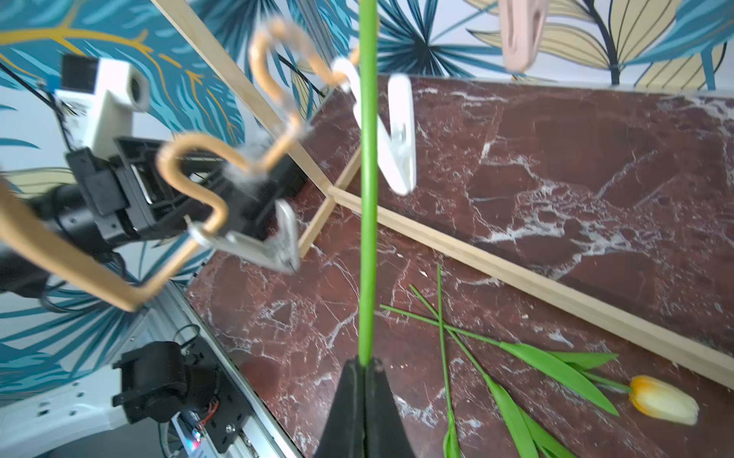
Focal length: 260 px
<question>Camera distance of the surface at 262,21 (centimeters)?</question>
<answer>About 62.1 cm.</answer>
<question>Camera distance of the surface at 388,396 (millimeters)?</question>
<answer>About 75 mm.</answer>
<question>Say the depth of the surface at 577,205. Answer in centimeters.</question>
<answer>About 37.6 cm.</answer>
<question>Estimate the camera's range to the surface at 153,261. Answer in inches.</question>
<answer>About 24.0 in.</answer>
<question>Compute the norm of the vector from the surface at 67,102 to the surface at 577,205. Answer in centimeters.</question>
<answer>About 57.7 cm.</answer>
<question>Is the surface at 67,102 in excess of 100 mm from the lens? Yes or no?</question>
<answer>Yes.</answer>
